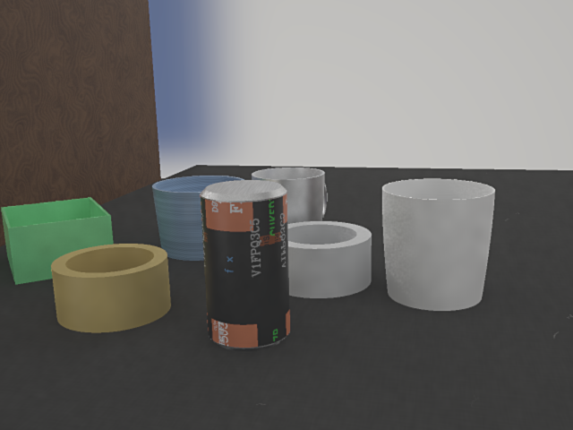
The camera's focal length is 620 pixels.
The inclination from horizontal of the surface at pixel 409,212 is 89 degrees.
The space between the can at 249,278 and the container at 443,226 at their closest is 11 cm.
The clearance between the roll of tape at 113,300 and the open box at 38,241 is 7 cm.
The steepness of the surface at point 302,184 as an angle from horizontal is 88 degrees.
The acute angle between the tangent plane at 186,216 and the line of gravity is 4 degrees.
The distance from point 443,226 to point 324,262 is 11 cm.
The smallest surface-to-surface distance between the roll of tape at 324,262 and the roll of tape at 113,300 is 10 cm.
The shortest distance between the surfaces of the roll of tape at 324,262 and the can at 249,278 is 6 cm.
